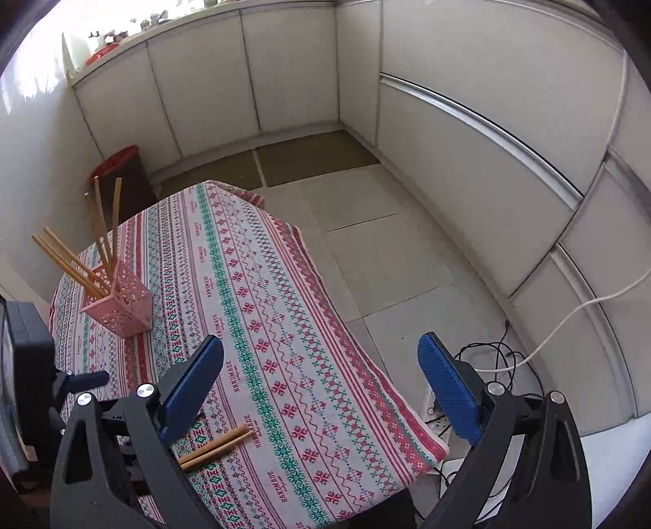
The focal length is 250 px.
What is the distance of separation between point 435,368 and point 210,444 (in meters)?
0.264

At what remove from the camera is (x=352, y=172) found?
3.104 feet

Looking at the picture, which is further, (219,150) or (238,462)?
(219,150)

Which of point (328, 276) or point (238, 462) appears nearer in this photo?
point (238, 462)

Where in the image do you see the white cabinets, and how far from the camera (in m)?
[284, 73], 0.845 m

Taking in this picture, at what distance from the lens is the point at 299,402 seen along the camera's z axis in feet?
0.813

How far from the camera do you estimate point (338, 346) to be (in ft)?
0.936

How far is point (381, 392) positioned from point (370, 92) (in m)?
0.946

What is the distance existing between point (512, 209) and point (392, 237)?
1.233 ft

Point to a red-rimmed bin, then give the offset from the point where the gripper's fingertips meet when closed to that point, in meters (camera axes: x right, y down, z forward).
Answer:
[125, 171], offset (-0.756, -0.414, 0.567)

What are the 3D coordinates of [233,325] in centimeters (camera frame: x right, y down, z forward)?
(-11.4, 7.3, 30.8)

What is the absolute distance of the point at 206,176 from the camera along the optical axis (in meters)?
1.010

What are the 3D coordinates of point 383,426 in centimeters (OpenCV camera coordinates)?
(6.6, 16.8, 22.4)

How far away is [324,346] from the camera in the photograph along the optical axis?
0.285 metres

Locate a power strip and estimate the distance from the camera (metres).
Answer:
[439,425], 0.391 metres

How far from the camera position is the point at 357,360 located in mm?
281

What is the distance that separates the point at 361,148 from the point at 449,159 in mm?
611

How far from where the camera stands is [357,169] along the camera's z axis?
3.152 feet

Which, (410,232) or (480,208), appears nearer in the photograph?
(480,208)

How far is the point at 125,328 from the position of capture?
27.9cm
